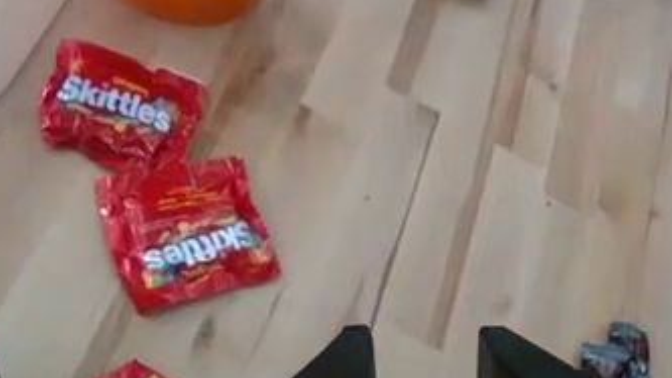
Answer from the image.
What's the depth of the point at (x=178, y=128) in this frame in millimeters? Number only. 369
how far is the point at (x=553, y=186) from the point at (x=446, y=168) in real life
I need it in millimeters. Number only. 83
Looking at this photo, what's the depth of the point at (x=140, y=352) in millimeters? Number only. 319
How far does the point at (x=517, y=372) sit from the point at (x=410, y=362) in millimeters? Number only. 289
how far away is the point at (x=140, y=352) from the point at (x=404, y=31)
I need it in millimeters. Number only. 278
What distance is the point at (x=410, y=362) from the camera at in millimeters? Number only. 361
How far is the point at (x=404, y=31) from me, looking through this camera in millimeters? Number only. 464
